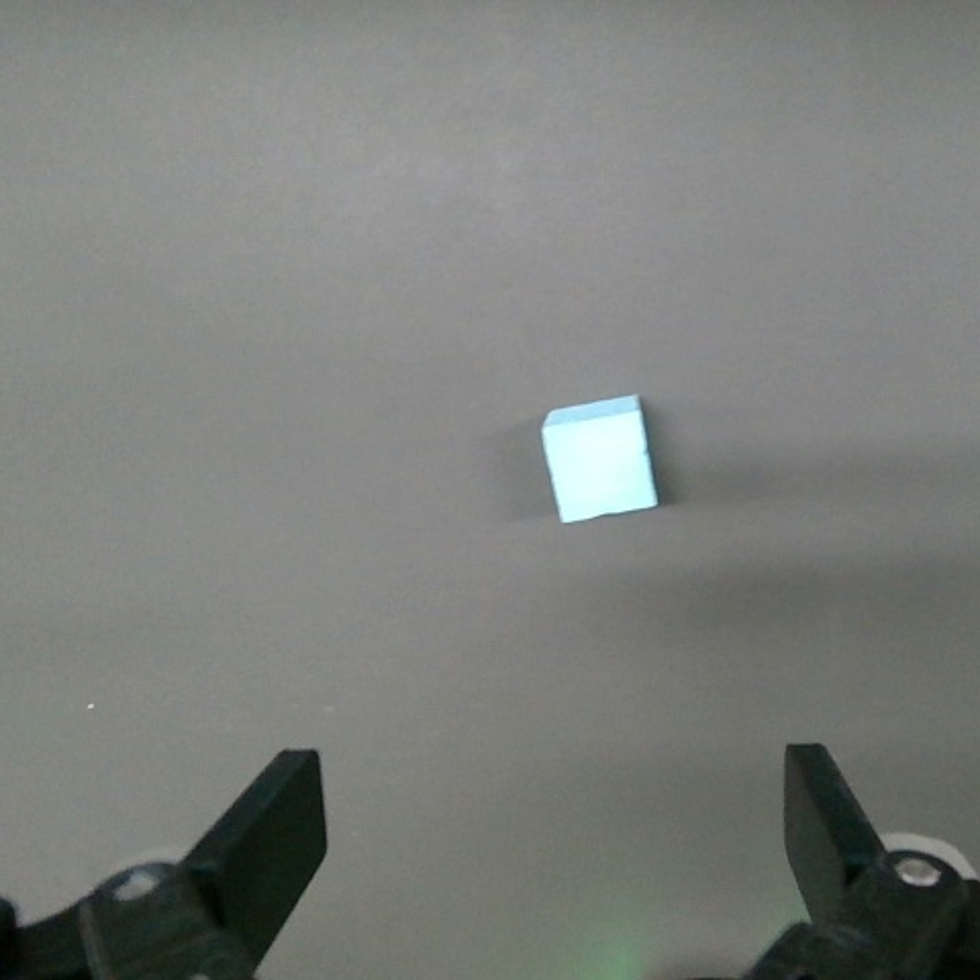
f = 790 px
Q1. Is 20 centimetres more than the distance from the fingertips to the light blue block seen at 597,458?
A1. Nope.

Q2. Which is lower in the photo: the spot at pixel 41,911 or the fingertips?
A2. The spot at pixel 41,911.

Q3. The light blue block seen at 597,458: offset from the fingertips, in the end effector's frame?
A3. 0.4 centimetres right; 5.9 centimetres up; 32.1 centimetres forward.

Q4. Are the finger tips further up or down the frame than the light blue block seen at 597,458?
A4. Down.

